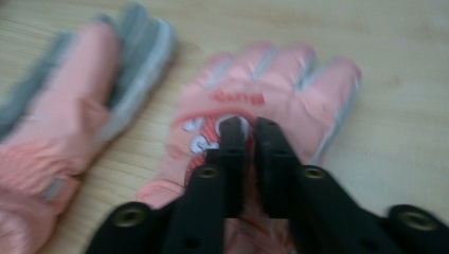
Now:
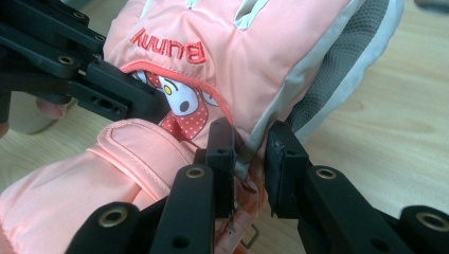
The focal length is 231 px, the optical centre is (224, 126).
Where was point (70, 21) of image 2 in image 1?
moved
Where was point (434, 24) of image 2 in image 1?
out of view
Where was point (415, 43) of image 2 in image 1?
out of view
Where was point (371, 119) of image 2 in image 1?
[205, 57]
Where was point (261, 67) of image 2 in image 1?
moved
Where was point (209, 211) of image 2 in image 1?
on the gripper
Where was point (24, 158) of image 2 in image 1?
out of view
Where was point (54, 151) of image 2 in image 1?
out of view
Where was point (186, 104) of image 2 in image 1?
moved
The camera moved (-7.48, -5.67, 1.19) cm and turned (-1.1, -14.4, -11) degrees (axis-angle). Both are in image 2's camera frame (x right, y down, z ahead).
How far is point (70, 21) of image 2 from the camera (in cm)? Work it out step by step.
Same point in image 1: it moved, so can't triangulate
Depth by eye ≈ 12.2 cm
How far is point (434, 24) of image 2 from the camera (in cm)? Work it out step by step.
Same point in image 1: out of view, so can't triangulate
Depth by eye ≈ 22.9 cm
